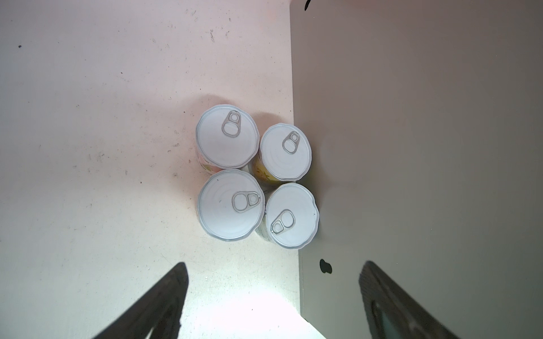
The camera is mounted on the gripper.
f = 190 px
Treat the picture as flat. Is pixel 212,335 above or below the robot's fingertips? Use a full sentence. Pixel 212,335 appears below the robot's fingertips in the picture.
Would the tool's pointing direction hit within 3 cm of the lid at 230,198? no
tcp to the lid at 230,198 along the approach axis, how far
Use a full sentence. The approach depth from the fingertips to the lid at 230,198 is about 11.4 cm.
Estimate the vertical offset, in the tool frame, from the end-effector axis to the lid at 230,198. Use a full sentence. The up/down move of the end effector in its own frame that lines it up with the lid at 230,198 is 3.7 cm down.
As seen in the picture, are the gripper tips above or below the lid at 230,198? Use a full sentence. The gripper tips appear below the lid at 230,198 in the picture.
